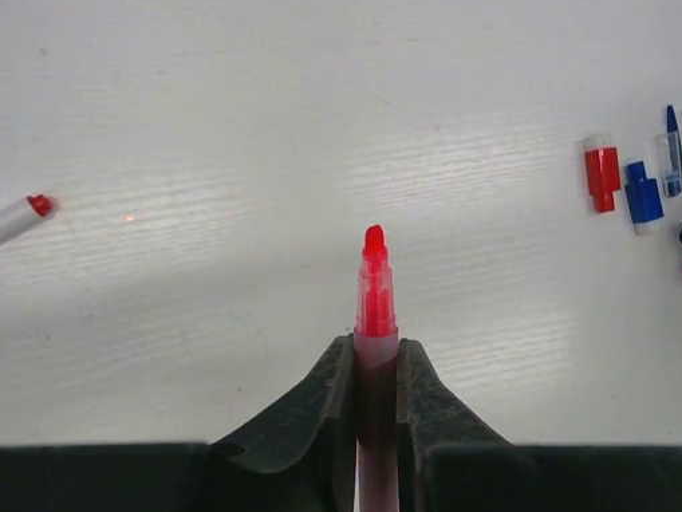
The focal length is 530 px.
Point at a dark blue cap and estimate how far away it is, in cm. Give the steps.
Location: (642, 189)
Opposite edges: (635, 162), (649, 221)
Span in the image = √((649 − 635)² + (221 − 162)²) = 61 px
Actual span ≈ 3.3 cm
Distance from the camera = focal length × actual span ÷ span in the image = 530 × 3.3 ÷ 61 = 28.7 cm
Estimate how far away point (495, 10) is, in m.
0.263
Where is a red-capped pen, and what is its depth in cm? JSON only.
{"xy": [377, 341], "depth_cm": 12.5}
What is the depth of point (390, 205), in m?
0.257
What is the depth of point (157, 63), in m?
0.225
